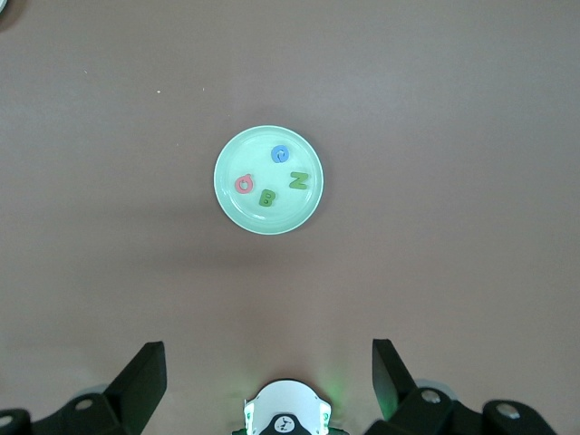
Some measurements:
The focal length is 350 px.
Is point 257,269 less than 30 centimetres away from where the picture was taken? No
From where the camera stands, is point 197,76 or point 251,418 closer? point 197,76
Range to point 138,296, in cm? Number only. 71.8
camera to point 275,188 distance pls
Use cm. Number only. 65.9
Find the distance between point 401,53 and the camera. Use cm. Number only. 60.6
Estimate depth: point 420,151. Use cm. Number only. 64.1
